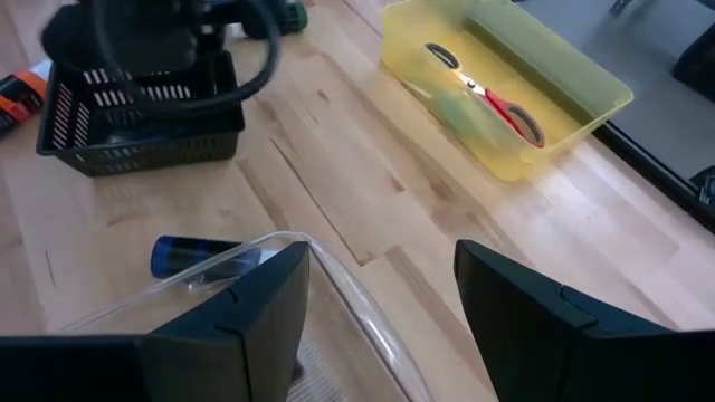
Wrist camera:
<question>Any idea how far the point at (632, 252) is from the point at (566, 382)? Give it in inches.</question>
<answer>Best guess: 15.6 in.</answer>
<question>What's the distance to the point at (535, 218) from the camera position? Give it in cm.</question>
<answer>The camera is 37.7 cm from the point at (535, 218).</answer>
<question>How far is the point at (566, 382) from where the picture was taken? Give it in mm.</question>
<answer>Around 63 mm.</answer>
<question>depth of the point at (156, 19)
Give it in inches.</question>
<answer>The depth is 8.8 in.</answer>
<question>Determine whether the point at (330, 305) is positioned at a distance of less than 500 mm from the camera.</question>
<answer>Yes</answer>
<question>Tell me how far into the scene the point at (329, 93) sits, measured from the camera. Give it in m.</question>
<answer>0.432 m from the camera.</answer>
